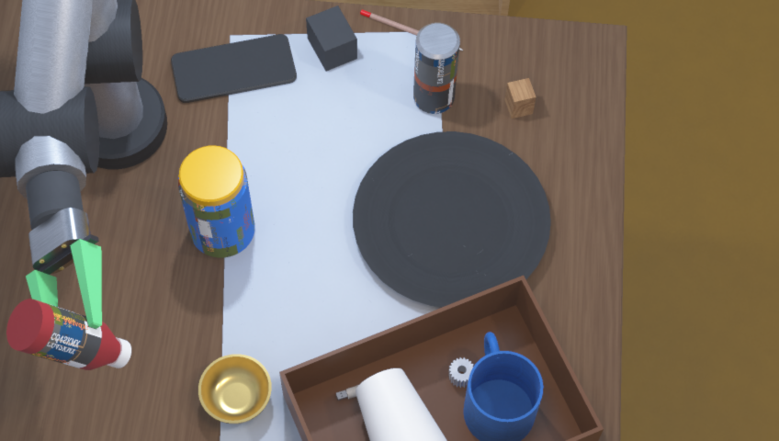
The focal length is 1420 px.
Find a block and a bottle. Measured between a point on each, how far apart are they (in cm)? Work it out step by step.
Block: pixel (520, 97), depth ≈ 177.3 cm
Bottle: pixel (64, 337), depth ≈ 138.9 cm
Offset across the image ≈ 55.2 cm
Depth offset = 177.3 - 138.9 = 38.4 cm
Total distance = sqrt(offset across the image^2 + depth offset^2) = sqrt(55.2^2 + 38.4^2) = 67.2 cm
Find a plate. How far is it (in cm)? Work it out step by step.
Location: (450, 217)
Edges: (357, 246), (540, 184)
Size in the image = sqrt((540 - 357)^2 + (246 - 184)^2) = 193 px
True size ≈ 24.0 cm
Distance = focal length * true size / size in the image = 1420 * 24.0 / 193 = 176.6 cm
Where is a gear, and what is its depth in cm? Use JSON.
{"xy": [458, 367], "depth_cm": 163.1}
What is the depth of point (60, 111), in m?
1.522
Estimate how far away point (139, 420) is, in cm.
161.9
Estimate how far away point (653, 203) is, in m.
2.775
